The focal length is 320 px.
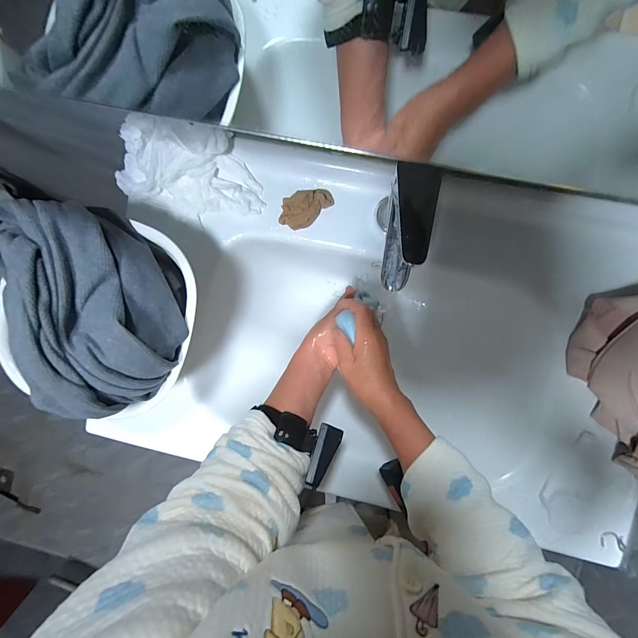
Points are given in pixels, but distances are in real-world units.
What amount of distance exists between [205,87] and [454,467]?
486mm

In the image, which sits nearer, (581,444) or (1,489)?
(581,444)

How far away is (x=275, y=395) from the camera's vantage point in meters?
0.404

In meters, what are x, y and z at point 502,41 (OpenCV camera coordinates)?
(0.188, -0.284, 0.329)

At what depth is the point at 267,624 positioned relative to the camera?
7.84 inches

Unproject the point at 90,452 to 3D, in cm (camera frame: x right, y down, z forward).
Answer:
(-93.4, 54.3, 131.3)

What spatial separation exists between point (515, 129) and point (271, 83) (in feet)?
1.188

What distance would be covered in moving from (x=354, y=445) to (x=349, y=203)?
1.170 ft

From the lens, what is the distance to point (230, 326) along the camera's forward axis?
52.2cm

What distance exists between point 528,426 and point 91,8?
26.18 inches

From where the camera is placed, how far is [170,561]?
0.231m

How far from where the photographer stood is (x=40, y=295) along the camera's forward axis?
0.292 metres

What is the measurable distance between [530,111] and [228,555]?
24.77 inches

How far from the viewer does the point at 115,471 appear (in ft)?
4.319

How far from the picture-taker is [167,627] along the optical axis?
0.184 metres

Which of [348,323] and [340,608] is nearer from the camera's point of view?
[340,608]

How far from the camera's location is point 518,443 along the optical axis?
0.449 metres

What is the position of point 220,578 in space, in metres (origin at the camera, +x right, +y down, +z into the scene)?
(-0.071, 0.188, 0.234)

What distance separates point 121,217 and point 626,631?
0.801m

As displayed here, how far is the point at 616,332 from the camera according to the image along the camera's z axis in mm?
404

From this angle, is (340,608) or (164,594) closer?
(164,594)

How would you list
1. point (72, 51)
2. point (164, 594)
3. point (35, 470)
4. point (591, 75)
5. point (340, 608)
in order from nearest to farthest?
point (164, 594) < point (340, 608) < point (72, 51) < point (591, 75) < point (35, 470)

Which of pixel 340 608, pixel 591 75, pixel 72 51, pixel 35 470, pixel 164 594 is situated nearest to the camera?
pixel 164 594
